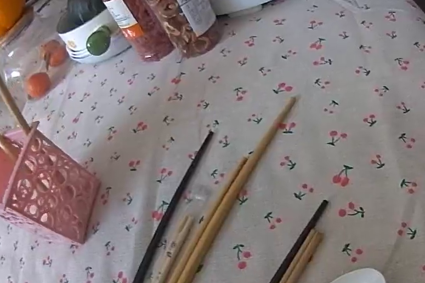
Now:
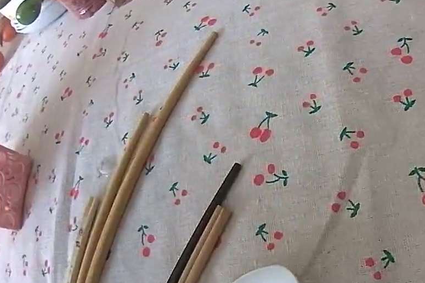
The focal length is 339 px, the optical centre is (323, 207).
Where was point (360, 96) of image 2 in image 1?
[412, 158]
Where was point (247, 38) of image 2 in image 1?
[321, 106]
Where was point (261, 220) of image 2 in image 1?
[346, 241]
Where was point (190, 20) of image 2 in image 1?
[268, 83]
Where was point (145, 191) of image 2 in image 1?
[240, 217]
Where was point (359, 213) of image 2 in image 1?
[416, 236]
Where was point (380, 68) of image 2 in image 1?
[424, 138]
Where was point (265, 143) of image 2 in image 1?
[345, 187]
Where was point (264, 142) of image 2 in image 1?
[344, 186]
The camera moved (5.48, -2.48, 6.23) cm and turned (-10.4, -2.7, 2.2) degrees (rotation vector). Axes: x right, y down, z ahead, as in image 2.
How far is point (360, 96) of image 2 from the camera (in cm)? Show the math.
Match in image 1: (412, 158)
Lens distortion: too large to triangulate
Estimated depth ≈ 16.3 cm
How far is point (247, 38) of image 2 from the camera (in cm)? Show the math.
Match in image 1: (321, 106)
Lens distortion: too large to triangulate
Estimated depth ≈ 19.1 cm
